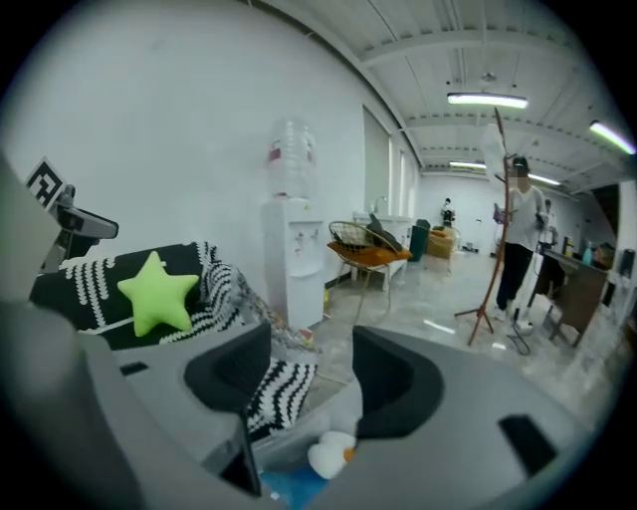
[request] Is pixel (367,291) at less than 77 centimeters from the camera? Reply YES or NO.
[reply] NO
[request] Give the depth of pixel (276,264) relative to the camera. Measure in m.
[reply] 0.862 meters
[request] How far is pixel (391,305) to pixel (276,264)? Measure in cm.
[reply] 112.9 centimeters
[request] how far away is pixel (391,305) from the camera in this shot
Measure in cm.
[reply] 127.9 centimeters
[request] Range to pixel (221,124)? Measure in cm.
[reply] 61.6 centimeters
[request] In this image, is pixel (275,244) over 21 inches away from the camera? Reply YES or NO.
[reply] YES
